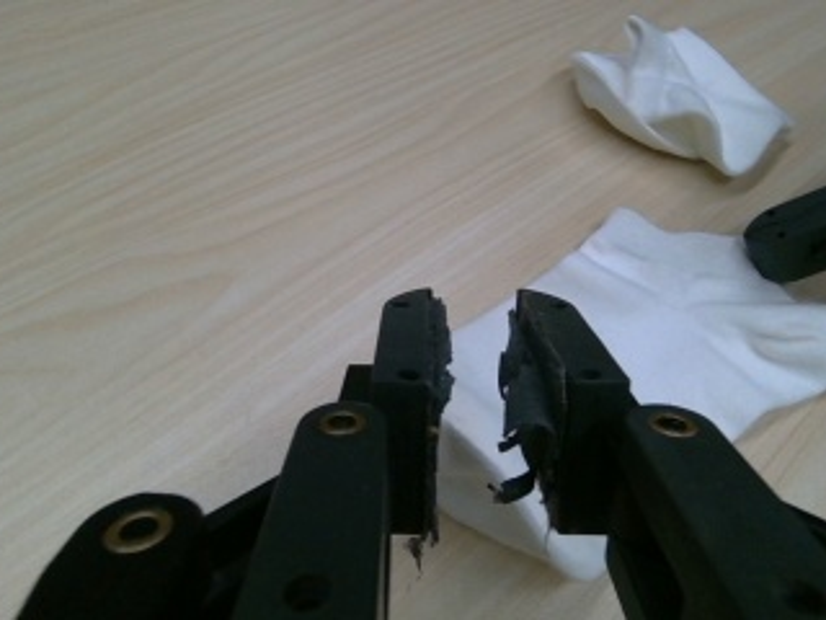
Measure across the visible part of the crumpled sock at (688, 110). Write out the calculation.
Real size ≈ 8.1 cm
Edges: (624, 55), (756, 167)
Size in the image = sqrt((756 - 624)^2 + (167 - 55)^2) = 173 px
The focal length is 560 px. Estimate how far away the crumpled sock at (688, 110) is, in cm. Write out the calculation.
Depth = focal length * real size / size in the image = 560 * 8.1 / 173 = 26.2 cm
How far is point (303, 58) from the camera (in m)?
0.275
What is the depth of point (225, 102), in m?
0.249
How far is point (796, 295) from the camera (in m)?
0.214
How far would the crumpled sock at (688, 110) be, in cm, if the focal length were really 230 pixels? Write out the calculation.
Depth = focal length * real size / size in the image = 230 * 8.1 / 173 = 10.8 cm
